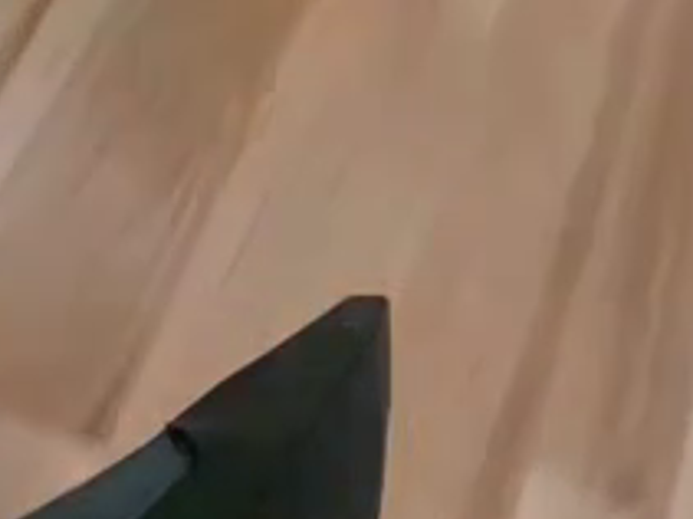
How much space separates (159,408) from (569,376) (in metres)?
0.10

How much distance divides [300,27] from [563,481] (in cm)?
11.5

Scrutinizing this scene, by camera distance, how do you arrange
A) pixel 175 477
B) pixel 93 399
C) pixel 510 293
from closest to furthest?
1. pixel 175 477
2. pixel 93 399
3. pixel 510 293

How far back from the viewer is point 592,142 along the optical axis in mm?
258

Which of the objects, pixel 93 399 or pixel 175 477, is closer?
pixel 175 477

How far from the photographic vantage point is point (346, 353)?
9.1 centimetres

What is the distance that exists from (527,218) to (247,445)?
0.18 meters

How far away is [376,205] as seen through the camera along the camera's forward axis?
22.6cm

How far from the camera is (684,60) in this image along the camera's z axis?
10.95 inches

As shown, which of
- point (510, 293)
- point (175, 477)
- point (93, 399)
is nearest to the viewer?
point (175, 477)

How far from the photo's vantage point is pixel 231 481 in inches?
2.76

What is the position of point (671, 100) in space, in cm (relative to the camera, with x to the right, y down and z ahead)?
(8.7, -4.2, 27.4)

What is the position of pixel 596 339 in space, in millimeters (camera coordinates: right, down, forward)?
(60, 19, 249)

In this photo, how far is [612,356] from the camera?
9.85 inches

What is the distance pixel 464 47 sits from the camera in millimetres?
244

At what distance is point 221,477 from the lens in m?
0.07

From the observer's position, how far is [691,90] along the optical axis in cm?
27.8

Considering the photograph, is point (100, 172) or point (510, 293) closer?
point (100, 172)

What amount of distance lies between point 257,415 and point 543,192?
7.01 inches

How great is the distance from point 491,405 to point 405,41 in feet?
0.27

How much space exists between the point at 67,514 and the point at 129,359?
5.20 inches

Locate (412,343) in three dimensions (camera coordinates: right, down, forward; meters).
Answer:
(0.015, 0.017, 0.225)
